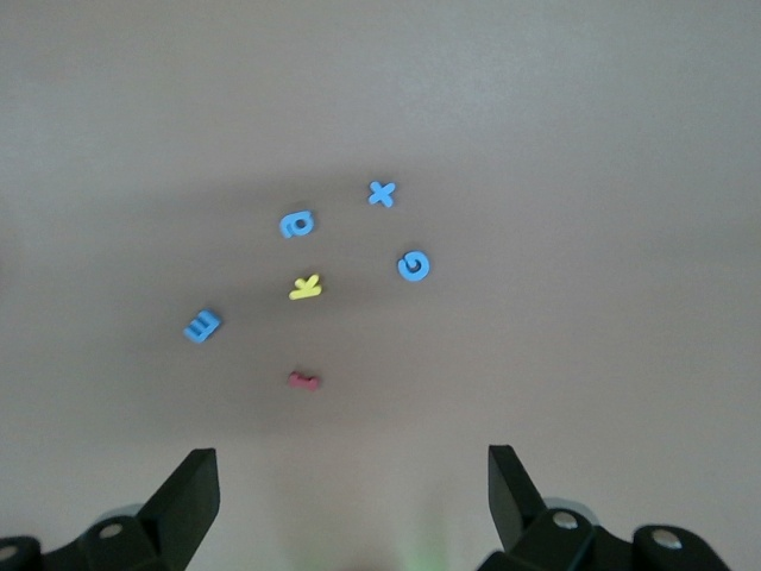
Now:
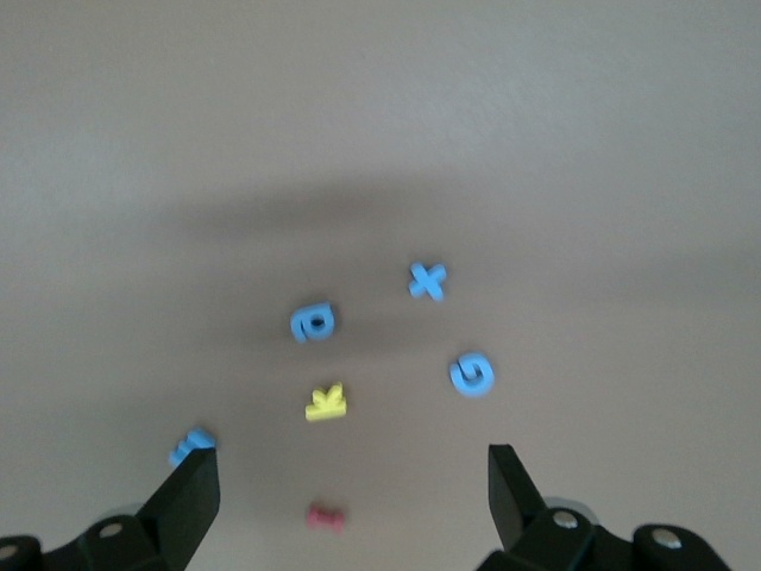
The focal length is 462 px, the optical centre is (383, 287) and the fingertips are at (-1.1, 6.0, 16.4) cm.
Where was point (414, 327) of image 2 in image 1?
[371, 229]
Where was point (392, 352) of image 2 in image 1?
[355, 247]
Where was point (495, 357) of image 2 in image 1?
[431, 253]
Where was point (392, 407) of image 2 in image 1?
[355, 290]
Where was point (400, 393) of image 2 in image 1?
[360, 279]
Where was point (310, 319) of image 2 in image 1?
[294, 221]
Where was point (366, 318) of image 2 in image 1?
[336, 220]
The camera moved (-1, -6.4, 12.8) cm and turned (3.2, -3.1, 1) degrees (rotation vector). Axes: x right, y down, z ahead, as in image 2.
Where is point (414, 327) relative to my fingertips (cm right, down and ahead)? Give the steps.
Match in image 1: (371, 229)
Lens distortion: small
Corrected for the turn = (371, 229) rotated by (-3.2, 3.1, -1) degrees = (395, 255)
Parallax in y = 255 − 327 = -72 px
Pixels from centre = 255 − 287 = -32 px
Depth = (focal length × move down − pixels from centre × move ahead) ÷ parallax = (462 × (-6.4) − (-32) × 12.8) ÷ (-72) = (-2956.8 − (-409.6)) ÷ (-72) = -2547.2 ÷ (-72) = 35.4 cm
Right of the camera = (x − centre x) × depth ÷ focal length = (414 − 383) × 35.4 ÷ 462 = 2.4 cm
Down from the camera = (y − centre y) × depth ÷ focal length = (327 − 287) × 35.4 ÷ 462 = 3.1 cm
From the fingertips = (right, down, depth) − fingertips = (2.4, 3.1, 35.4) − (-1.1, 6.0, 16.4) = (3.5, -2.9, 19.0) cm
Between the fingers? no
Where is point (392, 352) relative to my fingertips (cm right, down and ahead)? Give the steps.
Match in image 1: (355, 247)
Lens distortion: small
Corrected for the turn = (355, 247) rotated by (-3.2, 3.1, -1) degrees = (380, 273)
Parallax in y = 273 − 352 = -79 px
Pixels from centre = 273 − 287 = -14 px
Depth = (focal length × move down − pixels from centre × move ahead) ÷ parallax = (462 × (-6.4) − (-14) × 12.8) ÷ (-79) = (-2956.8 − (-179.2)) ÷ (-79) = -2777.6 ÷ (-79) = 35.2 cm
Right of the camera = (x − centre x) × depth ÷ focal length = (392 − 383) × 35.2 ÷ 462 = 0.7 cm
Down from the camera = (y − centre y) × depth ÷ focal length = (352 − 287) × 35.2 ÷ 462 = 5.0 cm
From the fingertips = (right, down, depth) − fingertips = (0.7, 5.0, 35.2) − (-1.1, 6.0, 16.4) = (1.8, -1.0, 18.8) cm
Between the fingers? no
